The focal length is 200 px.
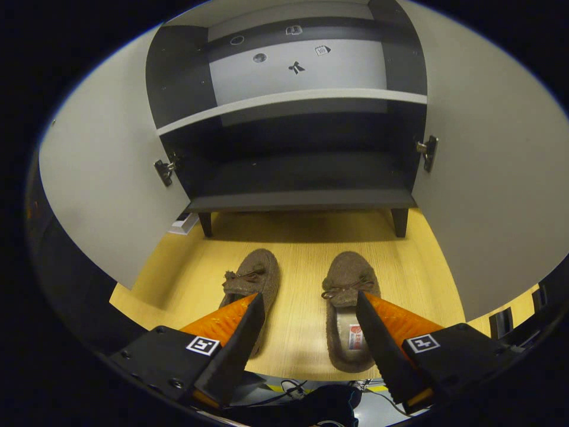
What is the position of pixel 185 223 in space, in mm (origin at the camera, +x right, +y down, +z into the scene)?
(-288, 32, 492)

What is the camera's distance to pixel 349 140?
492 mm

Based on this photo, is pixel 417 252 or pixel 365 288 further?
pixel 417 252

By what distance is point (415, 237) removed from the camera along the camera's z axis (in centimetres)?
36.0

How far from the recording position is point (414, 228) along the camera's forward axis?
38.1 cm

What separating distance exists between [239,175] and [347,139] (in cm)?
32.8

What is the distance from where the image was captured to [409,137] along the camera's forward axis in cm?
27.6

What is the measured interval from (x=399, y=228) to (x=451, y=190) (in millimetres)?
212

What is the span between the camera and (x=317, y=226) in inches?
17.70

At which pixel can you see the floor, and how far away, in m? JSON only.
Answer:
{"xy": [296, 237], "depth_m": 0.430}

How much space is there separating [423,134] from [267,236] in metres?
0.401

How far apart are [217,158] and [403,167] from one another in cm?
48.3

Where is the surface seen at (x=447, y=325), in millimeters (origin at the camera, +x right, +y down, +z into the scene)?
(275, 226, 177)

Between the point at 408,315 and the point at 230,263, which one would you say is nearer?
the point at 408,315

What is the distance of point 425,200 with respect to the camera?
0.236 meters

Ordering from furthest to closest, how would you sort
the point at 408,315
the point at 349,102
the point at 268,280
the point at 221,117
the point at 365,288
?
the point at 221,117 > the point at 349,102 > the point at 268,280 > the point at 365,288 > the point at 408,315

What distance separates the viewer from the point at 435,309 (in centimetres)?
21.4

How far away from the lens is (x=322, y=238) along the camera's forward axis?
1.358 feet
